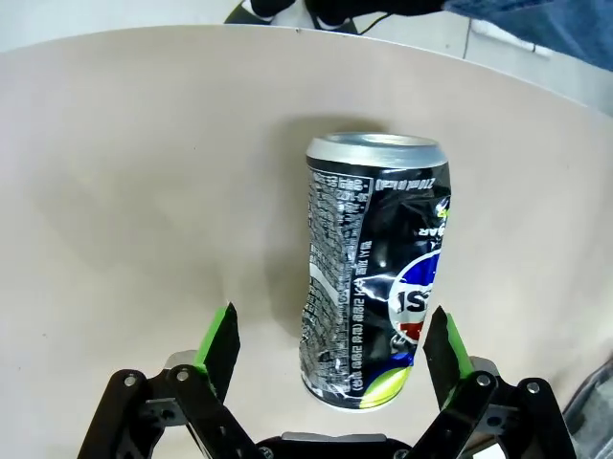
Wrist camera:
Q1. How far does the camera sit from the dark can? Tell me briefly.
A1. It's roughly 12.2 cm from the lens.

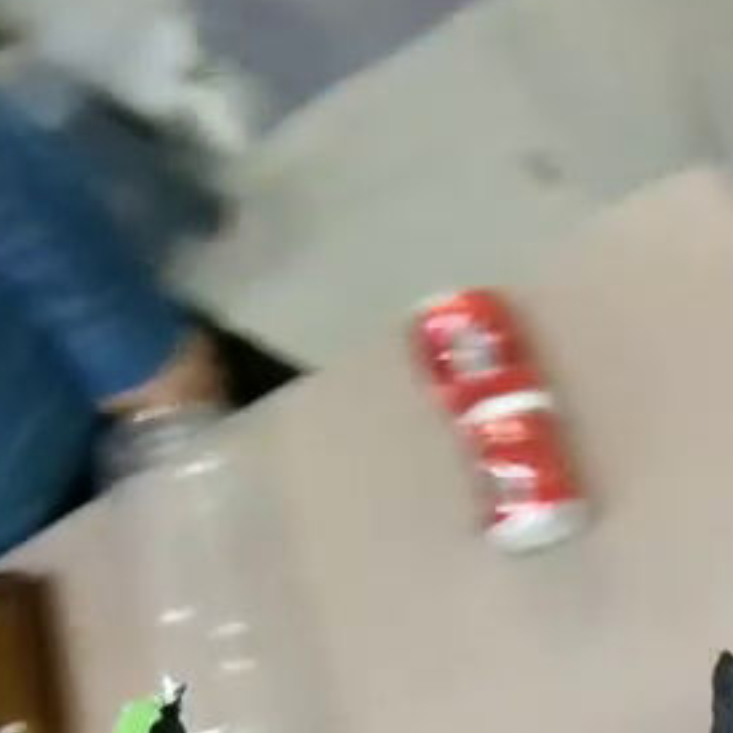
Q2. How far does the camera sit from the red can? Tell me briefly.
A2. It's roughly 46.0 cm from the lens.

